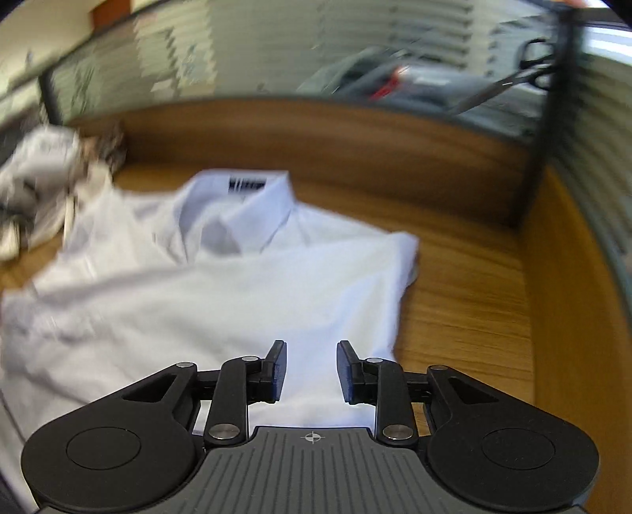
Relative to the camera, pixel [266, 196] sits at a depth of 35 centimetres.
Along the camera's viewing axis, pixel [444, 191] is 38 centimetres out.
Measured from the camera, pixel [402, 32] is 26 centimetres away.
